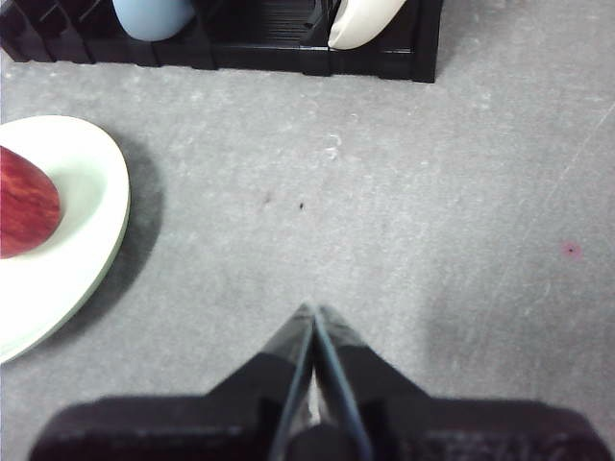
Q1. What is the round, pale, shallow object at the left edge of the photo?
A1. A plate

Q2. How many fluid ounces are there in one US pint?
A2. 16 fluid ounces

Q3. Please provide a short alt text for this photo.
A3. A robot gripper is positioned above a grey surface, with a plate holding a red item on the left and a dark rack at the top.

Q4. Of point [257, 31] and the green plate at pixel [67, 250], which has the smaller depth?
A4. green plate at pixel [67, 250]

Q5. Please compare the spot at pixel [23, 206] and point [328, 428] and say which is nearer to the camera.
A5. point [328, 428]

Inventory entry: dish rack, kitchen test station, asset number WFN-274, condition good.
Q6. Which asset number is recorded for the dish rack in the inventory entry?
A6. The recorded asset number is WFN-274.

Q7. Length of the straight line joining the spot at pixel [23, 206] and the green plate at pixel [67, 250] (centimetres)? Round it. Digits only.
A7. 4

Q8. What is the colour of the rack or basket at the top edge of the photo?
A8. It is black.

